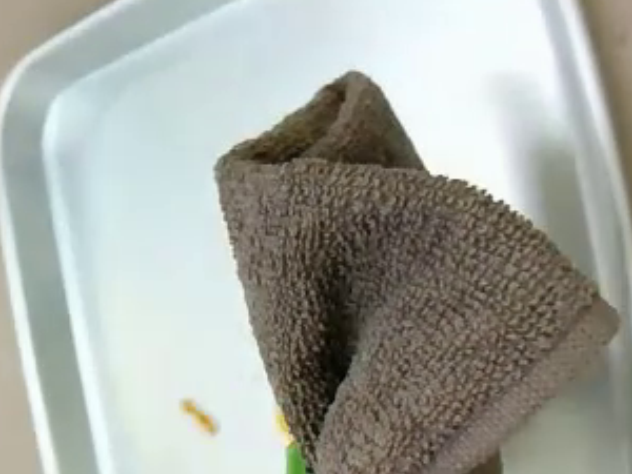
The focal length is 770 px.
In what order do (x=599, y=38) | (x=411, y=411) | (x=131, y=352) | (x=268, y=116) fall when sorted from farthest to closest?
1. (x=131, y=352)
2. (x=268, y=116)
3. (x=599, y=38)
4. (x=411, y=411)

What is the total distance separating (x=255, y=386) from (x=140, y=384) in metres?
0.071

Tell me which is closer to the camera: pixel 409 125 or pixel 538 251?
pixel 538 251

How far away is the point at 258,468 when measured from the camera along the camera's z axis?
0.329 meters

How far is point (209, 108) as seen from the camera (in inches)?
13.02

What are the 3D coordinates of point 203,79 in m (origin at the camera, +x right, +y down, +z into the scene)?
(-0.048, -0.070, 0.330)

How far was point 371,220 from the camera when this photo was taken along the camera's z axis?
124 mm

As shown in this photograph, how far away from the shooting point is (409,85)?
280mm

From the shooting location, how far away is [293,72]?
0.307 m

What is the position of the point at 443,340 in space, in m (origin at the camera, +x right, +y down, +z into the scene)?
(0.020, 0.016, 0.118)

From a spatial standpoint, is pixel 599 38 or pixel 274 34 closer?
pixel 599 38

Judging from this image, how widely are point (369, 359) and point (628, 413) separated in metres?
0.160

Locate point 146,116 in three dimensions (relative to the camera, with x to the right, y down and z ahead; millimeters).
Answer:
(-78, -57, 350)

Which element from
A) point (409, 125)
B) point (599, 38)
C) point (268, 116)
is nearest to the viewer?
point (599, 38)

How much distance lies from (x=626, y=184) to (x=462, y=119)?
0.063 meters

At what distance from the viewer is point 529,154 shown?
259 mm

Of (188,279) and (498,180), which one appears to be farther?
(188,279)

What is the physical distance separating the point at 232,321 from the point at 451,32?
0.152 metres

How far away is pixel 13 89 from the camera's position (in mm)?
364

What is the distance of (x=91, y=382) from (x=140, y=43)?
0.574 feet

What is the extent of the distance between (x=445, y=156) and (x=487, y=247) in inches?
6.36

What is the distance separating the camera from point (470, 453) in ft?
0.392

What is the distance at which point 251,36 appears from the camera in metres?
0.315
